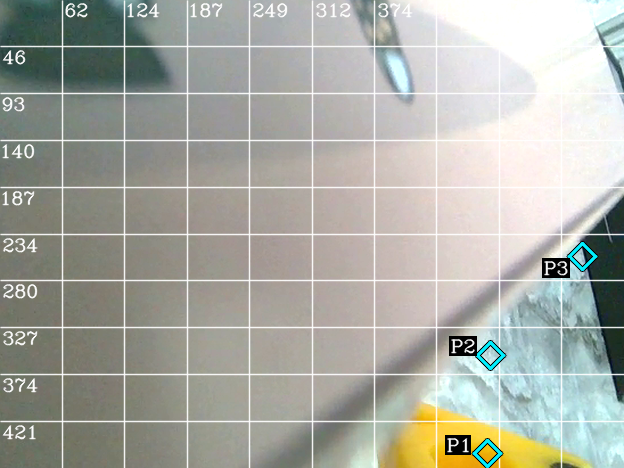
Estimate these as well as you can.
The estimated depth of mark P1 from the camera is 6.7 centimetres.
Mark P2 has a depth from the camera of 21.4 centimetres.
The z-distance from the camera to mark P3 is 37.1 centimetres.
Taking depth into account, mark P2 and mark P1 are 16.0 centimetres apart.
